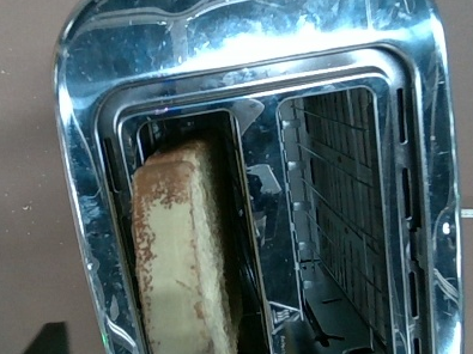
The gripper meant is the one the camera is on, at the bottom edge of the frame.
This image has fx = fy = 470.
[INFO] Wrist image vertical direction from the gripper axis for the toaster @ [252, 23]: Up.
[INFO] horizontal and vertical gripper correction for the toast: 5 mm right; 27 mm up.
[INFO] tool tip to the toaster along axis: 11 mm.
